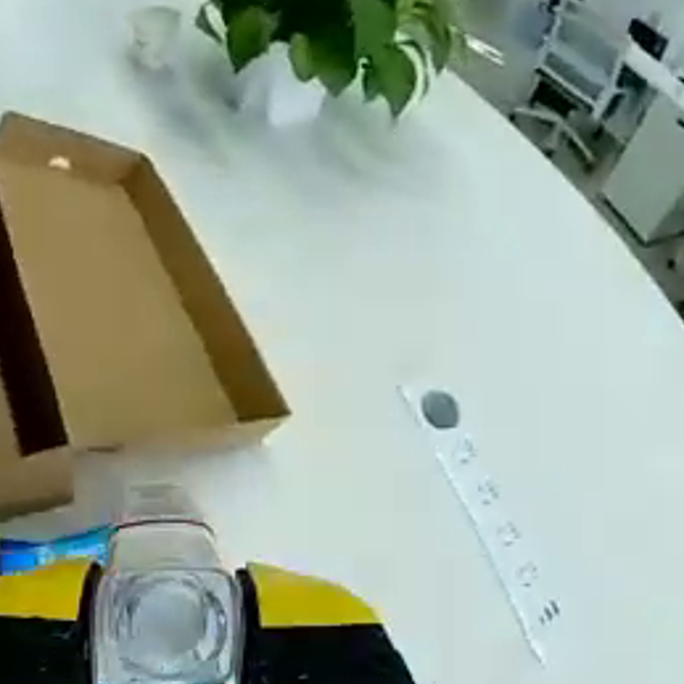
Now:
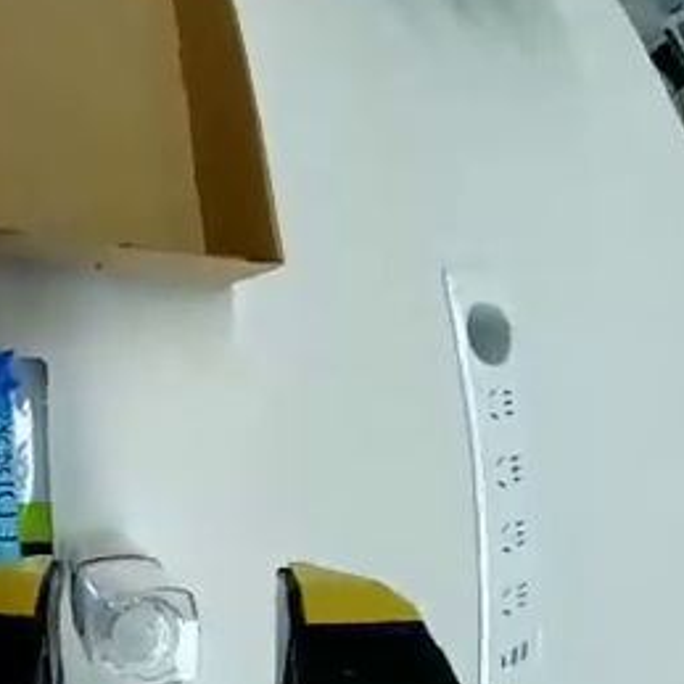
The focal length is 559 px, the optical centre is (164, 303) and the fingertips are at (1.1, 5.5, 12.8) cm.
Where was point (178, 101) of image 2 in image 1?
[186, 323]
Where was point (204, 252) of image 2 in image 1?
[239, 421]
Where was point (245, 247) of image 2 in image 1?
[265, 410]
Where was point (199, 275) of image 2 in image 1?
[242, 437]
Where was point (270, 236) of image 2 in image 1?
[278, 399]
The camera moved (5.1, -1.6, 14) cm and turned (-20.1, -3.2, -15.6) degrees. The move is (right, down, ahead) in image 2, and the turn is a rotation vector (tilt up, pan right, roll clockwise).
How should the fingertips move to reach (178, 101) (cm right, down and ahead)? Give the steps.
Match in image 1: (186, 323)
Lens distortion: small
With the camera's turn undone = (186, 323) rotated by (20.1, 3.2, 15.6) degrees = (240, 133)
Disparity in x = 240 - 178 = 62 px
Pixels from centre = 240 - 164 = 76 px
Depth = (focal length · move right - pixels from centre · move ahead) / disparity = (559 · 5.1 - 76 · 14) / 62 = (2850.9 - 1064) / 62 = 1786.9 / 62 = 28.8 cm
Right of the camera ≈ 0.8 cm
Down from the camera ≈ -10.9 cm
Offset = (right, down, depth) - fingertips = (0.8, -10.9, 28.8) - (1.1, 5.5, 12.8) = (-0.3, -16.4, 16.0) cm
Is that point where the fingertips would close? no
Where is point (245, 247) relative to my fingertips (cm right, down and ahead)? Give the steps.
Match in image 1: (265, 410)
Lens distortion: small
With the camera's turn undone = (265, 410) rotated by (20.1, 3.2, 15.6) degrees = (290, 242)
Disparity in x = 290 - 245 = 45 px
Pixels from centre = 290 - 164 = 126 px
Depth = (focal length · move right - pixels from centre · move ahead) / disparity = (559 · 5.1 - 126 · 14) / 45 = (2850.9 - 1764) / 45 = 1086.9 / 45 = 24.2 cm
Right of the camera = (x - centre x) · depth / focal length = (245 - 164) · 24.2 / 559 = 3.5 cm
Down from the camera = (y - centre y) · depth / focal length = (247 - 303) · 24.2 / 559 = -2.4 cm
Offset = (right, down, depth) - fingertips = (3.5, -2.4, 24.2) - (1.1, 5.5, 12.8) = (2.4, -7.9, 11.4) cm
Is that point where the fingertips would close? no
